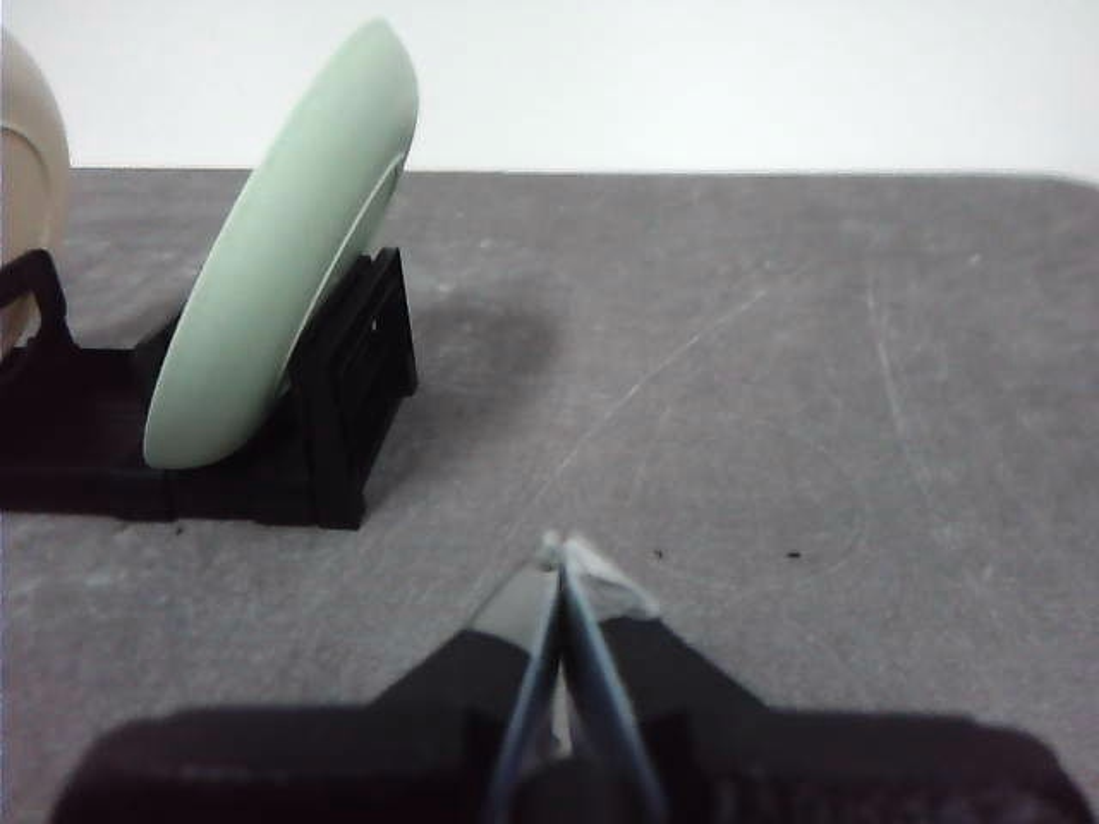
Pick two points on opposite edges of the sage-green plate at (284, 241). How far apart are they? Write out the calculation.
Real size: about 17.7 cm
Edges: (157, 468), (406, 53)
Size in pixels = sqrt((406 - 157)^2 + (468 - 53)^2) = 484 px
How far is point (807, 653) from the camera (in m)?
0.266
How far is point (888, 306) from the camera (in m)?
0.490
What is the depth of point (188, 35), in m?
0.706
